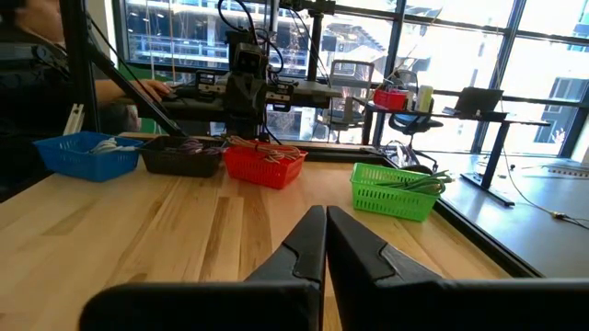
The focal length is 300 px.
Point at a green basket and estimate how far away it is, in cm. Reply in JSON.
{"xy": [398, 202], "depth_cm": 51.8}
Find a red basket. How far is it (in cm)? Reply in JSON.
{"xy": [389, 100], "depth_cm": 240.7}
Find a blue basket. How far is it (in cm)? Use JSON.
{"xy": [68, 160], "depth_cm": 54.5}
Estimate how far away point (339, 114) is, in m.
3.213
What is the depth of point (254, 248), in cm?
40.8
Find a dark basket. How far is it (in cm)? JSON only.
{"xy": [167, 162], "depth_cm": 59.5}
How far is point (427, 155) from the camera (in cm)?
376.5
